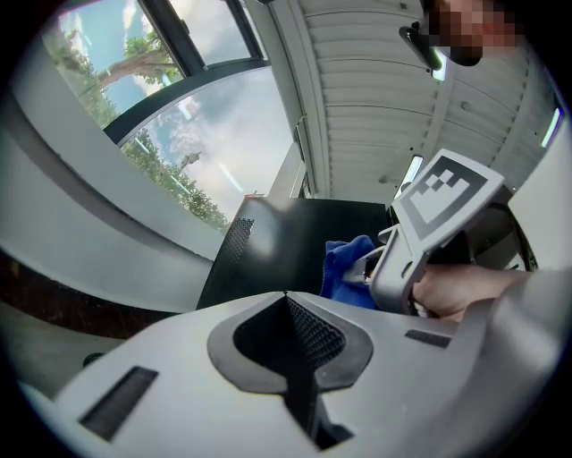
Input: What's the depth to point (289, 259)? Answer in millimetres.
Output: Somewhere near 240 millimetres.
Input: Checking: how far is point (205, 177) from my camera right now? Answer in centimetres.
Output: Maybe 78.7 centimetres.
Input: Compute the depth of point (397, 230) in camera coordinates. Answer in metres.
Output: It's 0.083 metres away.
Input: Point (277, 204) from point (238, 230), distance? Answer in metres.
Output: approx 0.110 metres
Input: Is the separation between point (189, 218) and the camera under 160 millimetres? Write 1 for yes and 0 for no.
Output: 0
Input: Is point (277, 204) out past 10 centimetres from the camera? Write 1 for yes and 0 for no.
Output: 1
